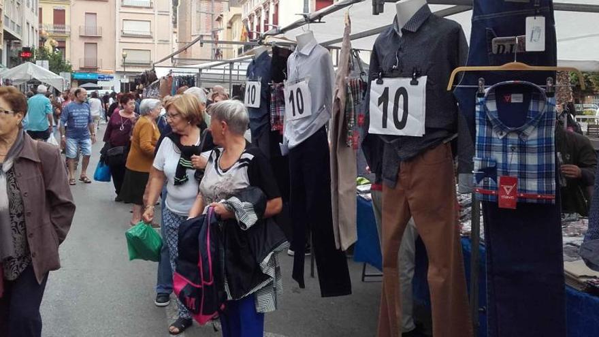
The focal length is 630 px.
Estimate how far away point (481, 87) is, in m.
2.67
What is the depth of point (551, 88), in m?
2.60
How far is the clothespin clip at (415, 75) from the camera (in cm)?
331.6
